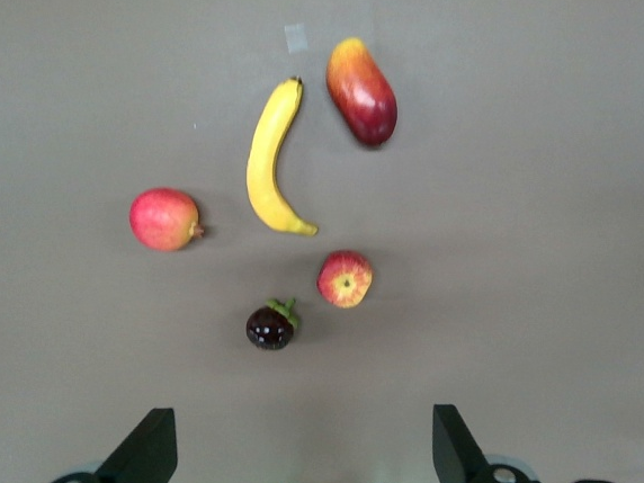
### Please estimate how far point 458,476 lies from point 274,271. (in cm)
About 48.4 cm.

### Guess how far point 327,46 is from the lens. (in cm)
Roughly 52.4 cm from the viewpoint.

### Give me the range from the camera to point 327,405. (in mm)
It's roughly 632 mm from the lens.

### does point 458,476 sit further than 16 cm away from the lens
no

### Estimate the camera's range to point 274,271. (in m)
About 0.588 m.

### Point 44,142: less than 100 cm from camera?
yes

